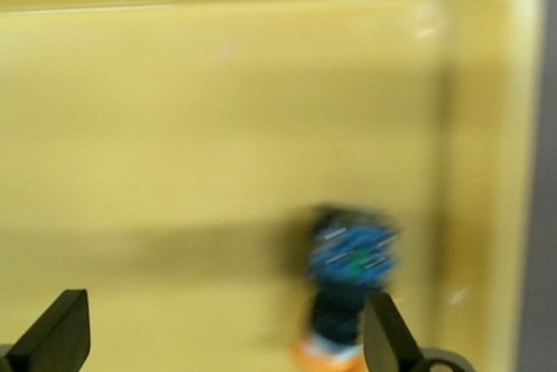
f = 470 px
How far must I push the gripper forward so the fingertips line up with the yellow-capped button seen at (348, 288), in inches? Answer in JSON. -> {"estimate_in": 2.0}
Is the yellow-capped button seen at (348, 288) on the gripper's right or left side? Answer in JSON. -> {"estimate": "right"}
